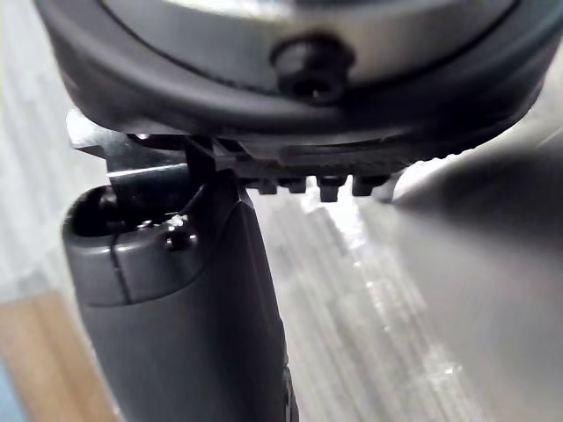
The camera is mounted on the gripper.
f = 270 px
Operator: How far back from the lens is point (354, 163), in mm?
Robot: 77 mm
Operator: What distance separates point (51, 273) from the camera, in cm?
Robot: 99.5 cm
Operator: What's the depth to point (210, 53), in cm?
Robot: 4.6 cm
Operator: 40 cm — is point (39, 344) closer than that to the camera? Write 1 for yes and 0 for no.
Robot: 0
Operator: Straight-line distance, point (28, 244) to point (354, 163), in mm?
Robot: 1302 mm
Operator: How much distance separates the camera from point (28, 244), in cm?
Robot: 95.6 cm
